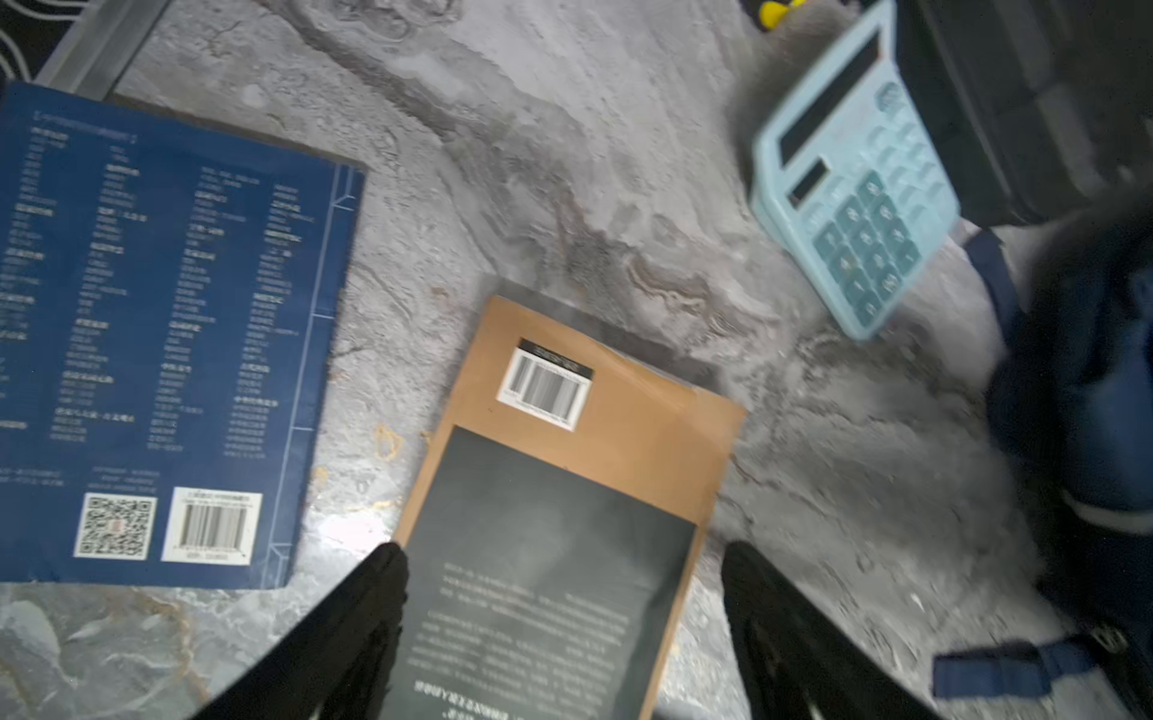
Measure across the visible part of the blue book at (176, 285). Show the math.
Actual size ≈ 18.7 cm
Endpoints: (167, 585), (182, 124)
Size in the image = √((182 - 167)² + (585 - 124)²) = 461 px
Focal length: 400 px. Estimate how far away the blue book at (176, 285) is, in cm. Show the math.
Depth = focal length × actual size / size in the image = 400 × 18.7 / 461 = 16.2 cm
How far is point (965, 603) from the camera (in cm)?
27.5
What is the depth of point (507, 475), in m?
0.20
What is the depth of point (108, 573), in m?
0.17
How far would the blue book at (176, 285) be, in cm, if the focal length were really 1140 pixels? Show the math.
Depth = focal length × actual size / size in the image = 1140 × 18.7 / 461 = 46.2 cm
